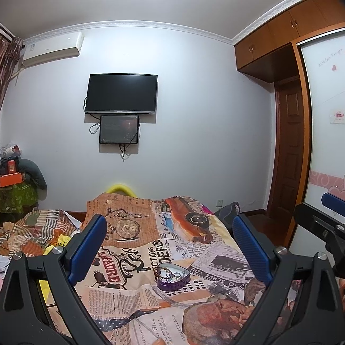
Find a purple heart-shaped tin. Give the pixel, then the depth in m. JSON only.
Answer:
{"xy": [173, 278], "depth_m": 0.395}

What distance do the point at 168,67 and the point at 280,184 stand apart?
2.077m

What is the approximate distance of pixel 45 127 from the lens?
4.402 feet

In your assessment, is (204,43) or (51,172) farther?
(204,43)

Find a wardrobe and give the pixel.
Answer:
(342,132)

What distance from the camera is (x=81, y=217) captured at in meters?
1.014

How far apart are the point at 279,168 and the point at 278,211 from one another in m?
0.610

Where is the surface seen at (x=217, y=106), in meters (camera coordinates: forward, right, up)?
(1.777, 0.543, 0.783)

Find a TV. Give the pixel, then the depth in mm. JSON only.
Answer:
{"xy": [121, 93], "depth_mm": 1438}

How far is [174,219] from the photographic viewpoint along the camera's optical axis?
967 millimetres

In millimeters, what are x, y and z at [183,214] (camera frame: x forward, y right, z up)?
(1013, 70, -264)

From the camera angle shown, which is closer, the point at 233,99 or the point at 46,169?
the point at 46,169

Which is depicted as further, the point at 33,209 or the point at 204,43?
the point at 204,43

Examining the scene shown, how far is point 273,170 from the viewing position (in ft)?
6.692

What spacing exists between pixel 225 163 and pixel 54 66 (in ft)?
8.012

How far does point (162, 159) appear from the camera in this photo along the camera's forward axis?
5.696ft

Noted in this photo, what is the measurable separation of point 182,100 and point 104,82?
867 mm

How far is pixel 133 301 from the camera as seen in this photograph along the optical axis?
0.315 meters

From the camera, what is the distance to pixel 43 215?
3.035 ft

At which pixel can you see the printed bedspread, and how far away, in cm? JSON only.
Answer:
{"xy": [143, 238], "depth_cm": 73.7}

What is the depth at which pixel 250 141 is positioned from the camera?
1966mm
